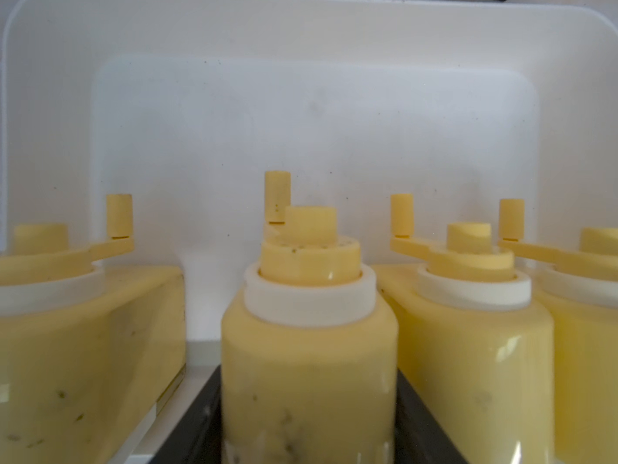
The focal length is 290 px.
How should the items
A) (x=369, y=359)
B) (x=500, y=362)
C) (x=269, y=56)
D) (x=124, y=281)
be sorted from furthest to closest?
(x=269, y=56), (x=124, y=281), (x=500, y=362), (x=369, y=359)

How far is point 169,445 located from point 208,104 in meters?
0.143

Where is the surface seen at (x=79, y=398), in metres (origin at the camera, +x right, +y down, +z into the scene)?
(-0.069, 0.047, 0.091)

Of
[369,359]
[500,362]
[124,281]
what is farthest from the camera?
[124,281]

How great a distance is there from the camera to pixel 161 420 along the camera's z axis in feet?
0.460

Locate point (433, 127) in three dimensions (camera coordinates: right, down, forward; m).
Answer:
(0.070, -0.055, 0.162)

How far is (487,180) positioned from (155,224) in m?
0.187

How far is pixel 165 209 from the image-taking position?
0.159 m

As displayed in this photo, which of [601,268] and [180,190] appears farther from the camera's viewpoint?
[180,190]

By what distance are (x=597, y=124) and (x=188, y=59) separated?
20.7 centimetres

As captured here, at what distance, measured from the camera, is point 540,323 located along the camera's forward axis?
0.087m

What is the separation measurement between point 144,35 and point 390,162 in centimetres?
14.0

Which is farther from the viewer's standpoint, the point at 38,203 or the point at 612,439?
the point at 38,203

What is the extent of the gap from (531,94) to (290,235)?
6.97 inches

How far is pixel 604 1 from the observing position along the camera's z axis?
164mm

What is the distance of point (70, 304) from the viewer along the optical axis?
92 mm

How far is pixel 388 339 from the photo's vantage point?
0.067 meters

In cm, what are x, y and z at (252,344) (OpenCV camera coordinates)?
(-1.2, 2.2, 6.3)

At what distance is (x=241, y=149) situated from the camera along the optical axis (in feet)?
0.520

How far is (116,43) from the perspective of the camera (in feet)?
0.478

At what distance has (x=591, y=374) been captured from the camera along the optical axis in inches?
3.65

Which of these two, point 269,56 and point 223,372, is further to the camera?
point 269,56

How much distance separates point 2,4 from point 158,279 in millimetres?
167
